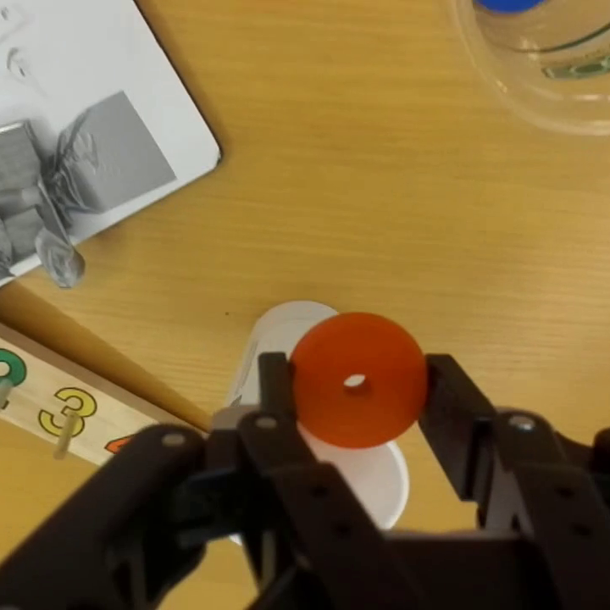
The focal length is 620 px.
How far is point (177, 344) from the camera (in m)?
0.35
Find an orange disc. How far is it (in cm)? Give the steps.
Location: (357, 357)
Edge pixels: (356, 312), (363, 447)
Span in pixels = √((363 - 356)² + (447 - 312)²) = 135 px
Actual span ≈ 3.5 cm
Depth = focal length · actual span / span in pixels = 620 · 3.5 / 135 = 16.1 cm
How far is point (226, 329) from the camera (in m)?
0.35
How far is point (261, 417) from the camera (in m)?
0.13
